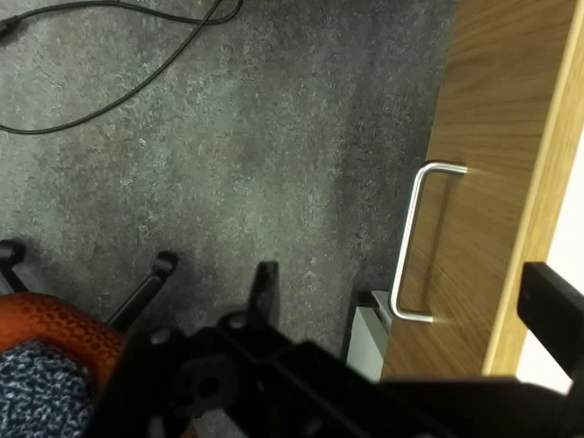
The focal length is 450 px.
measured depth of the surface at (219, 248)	112 centimetres
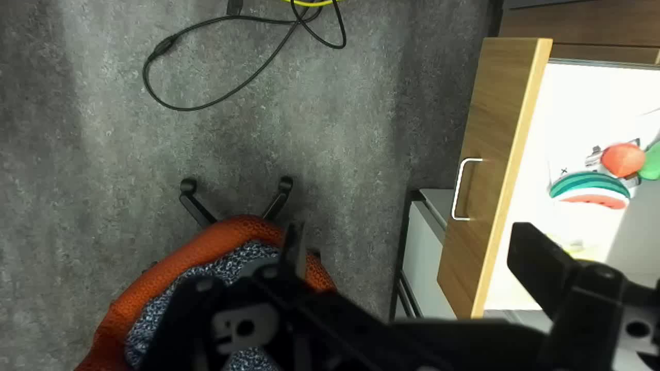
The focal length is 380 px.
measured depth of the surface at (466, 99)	134 centimetres
